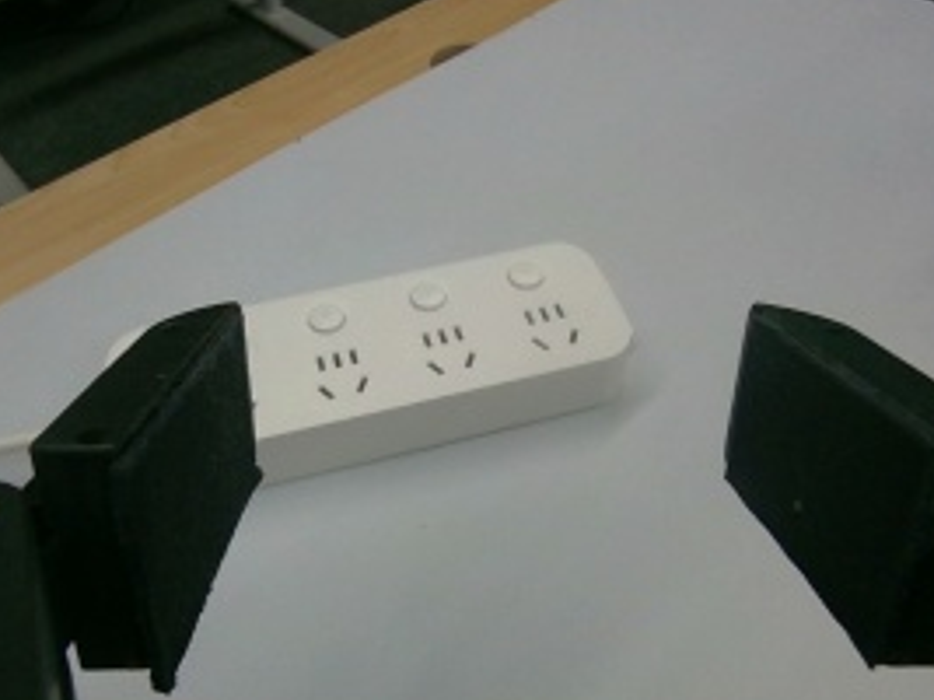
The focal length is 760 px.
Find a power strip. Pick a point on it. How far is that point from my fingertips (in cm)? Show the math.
Where the fingertips would meet: pixel (474, 355), depth ≈ 10.8 cm
Power strip: pixel (428, 358), depth ≈ 29.5 cm
Ahead = object depth - fingertip depth = 29.5 - 10.8 = 18.7 cm
Right of the fingertips ≈ -1.0 cm
Down from the fingertips ≈ -0.7 cm
Total distance = sqrt(ahead^2 + right^2 + down^2) = sqrt(18.7^2 + (-1.0)^2 + (-0.7)^2) = 18.7 cm
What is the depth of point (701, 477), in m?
0.295
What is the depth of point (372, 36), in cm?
53.8
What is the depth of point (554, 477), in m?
0.297
